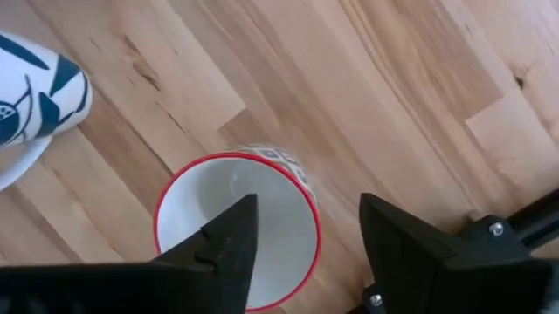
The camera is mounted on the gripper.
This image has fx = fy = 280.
Where's the blue-patterned mug at pixel (45, 87) relative to the claw, left or right? Reply in plain English. To line up with the blue-patterned mug at pixel (45, 87), the gripper must shift left.
The white grey-patterned red-rimmed ceramic mug at pixel (288, 253) is the target. How far do I shift sideways and vertically to align? Reply in plain English. The alignment correction needed for the white grey-patterned red-rimmed ceramic mug at pixel (288, 253) in the gripper frame is 0.9 centimeters left and 4.0 centimeters down.
Please estimate how far the white grey-patterned red-rimmed ceramic mug at pixel (288, 253) lies ahead of the gripper tips along its pointing axis. Reply in plain English. Along where the gripper points, the separation between its tips and the white grey-patterned red-rimmed ceramic mug at pixel (288, 253) is 2.1 centimeters.
At what distance from the camera does the blue-patterned mug at pixel (45, 87) appear? Reply in plain English. The camera sees the blue-patterned mug at pixel (45, 87) at a depth of 18.8 centimeters.
On the wrist camera, does the arm need to shift up or down to be pointed dead at the blue-patterned mug at pixel (45, 87)? Reply in plain English. In this camera frame, the fingers aim at the blue-patterned mug at pixel (45, 87) once they move up.
